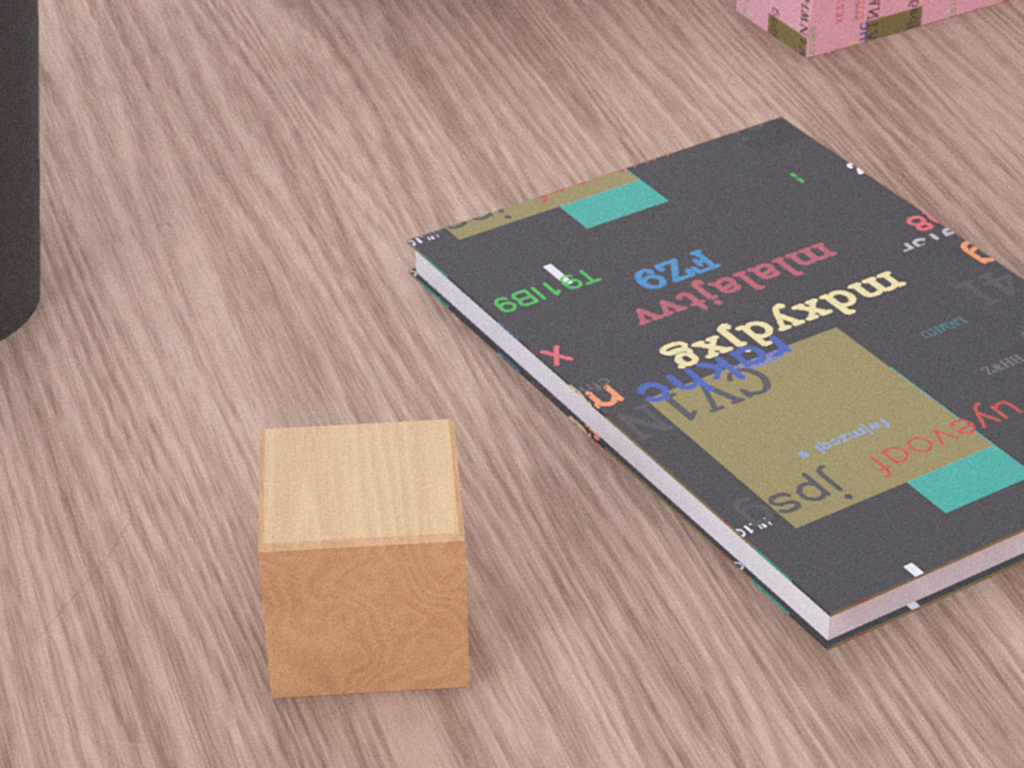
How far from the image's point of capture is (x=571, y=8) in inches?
32.91

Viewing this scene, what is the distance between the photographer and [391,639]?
21.48 inches

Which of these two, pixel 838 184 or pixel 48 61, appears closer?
pixel 838 184

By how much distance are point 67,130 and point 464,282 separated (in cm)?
16.6

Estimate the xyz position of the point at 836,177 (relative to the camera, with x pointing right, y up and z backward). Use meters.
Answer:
(0.094, 0.060, -0.719)

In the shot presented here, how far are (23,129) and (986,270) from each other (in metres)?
0.262

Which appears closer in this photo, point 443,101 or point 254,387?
point 254,387

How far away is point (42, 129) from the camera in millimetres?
772

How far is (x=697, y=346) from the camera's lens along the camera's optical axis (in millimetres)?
648

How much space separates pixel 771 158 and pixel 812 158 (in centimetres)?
1.2

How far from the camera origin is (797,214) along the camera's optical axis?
0.703 metres

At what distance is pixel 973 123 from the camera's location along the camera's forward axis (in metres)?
0.767

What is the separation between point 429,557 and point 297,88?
0.966ft

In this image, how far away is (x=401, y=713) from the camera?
550 mm

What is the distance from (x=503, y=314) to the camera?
66.2 centimetres

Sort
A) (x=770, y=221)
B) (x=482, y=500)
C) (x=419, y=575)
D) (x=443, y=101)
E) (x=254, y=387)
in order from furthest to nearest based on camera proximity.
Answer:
(x=443, y=101) → (x=770, y=221) → (x=254, y=387) → (x=482, y=500) → (x=419, y=575)

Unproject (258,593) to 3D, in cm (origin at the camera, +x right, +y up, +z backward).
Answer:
(-6.0, -5.0, -58.5)
